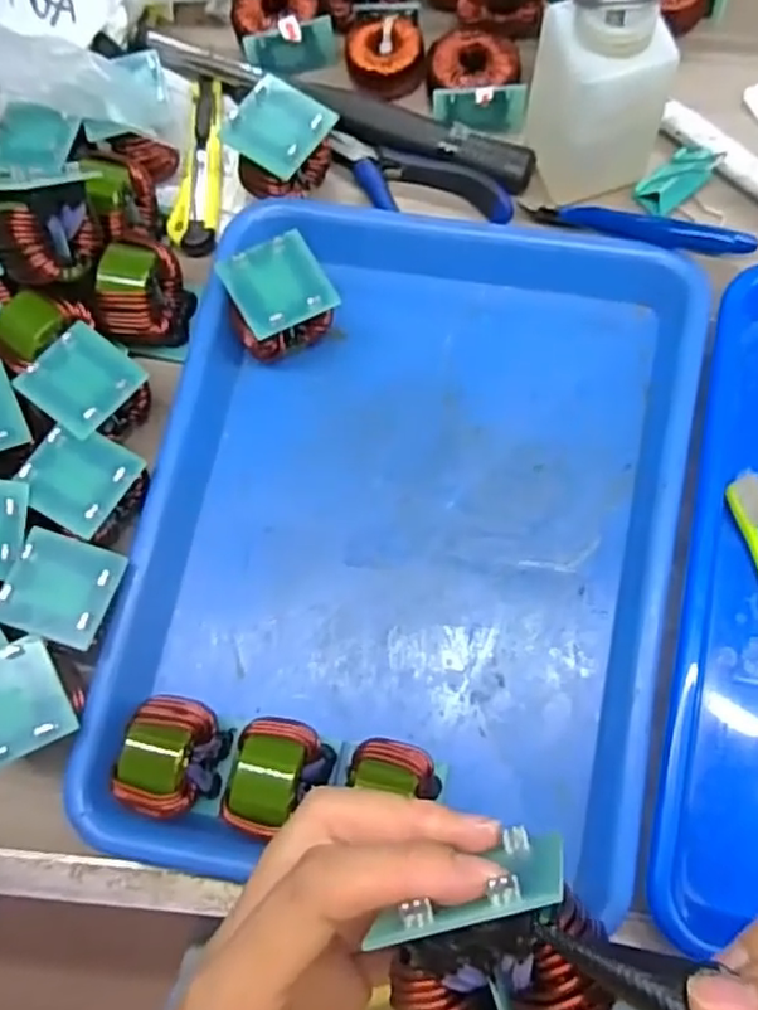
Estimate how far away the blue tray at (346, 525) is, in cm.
36.9
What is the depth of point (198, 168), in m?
0.423
